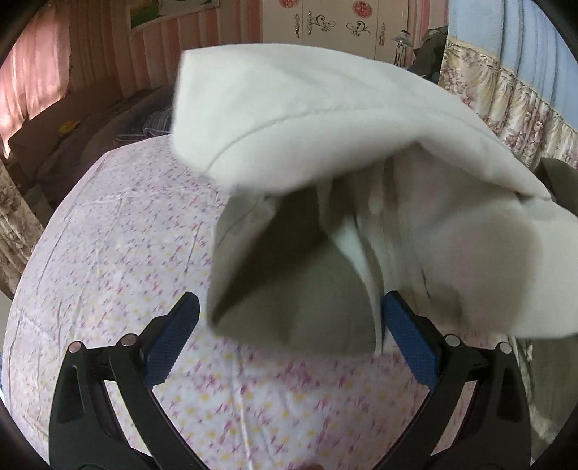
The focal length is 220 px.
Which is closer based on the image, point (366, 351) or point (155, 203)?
point (366, 351)

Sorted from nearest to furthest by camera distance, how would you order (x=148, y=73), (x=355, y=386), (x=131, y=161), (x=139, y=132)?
(x=355, y=386), (x=131, y=161), (x=139, y=132), (x=148, y=73)

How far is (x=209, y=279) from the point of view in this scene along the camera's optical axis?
14.0 centimetres

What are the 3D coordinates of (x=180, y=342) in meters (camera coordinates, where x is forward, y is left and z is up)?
(0.082, 0.048, -0.049)

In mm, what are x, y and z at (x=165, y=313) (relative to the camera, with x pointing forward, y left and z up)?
(131, 86, -57)

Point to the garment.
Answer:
(361,144)

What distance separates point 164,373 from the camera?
0.207 feet

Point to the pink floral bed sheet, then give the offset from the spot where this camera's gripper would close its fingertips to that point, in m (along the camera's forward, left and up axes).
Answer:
(108, 253), offset (0.032, 0.174, 0.014)

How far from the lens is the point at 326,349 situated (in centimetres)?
11.8

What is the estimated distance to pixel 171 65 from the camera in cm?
204.4

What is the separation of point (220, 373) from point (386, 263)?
126 millimetres

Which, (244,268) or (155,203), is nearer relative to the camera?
(244,268)

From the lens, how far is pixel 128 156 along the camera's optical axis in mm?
296

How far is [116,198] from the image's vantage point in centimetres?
21.7

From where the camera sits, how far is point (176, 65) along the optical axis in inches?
81.03

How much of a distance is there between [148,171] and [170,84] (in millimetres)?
2845

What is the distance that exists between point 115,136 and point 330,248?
150.8 cm

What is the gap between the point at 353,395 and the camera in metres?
0.10

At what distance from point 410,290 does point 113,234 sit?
269 millimetres
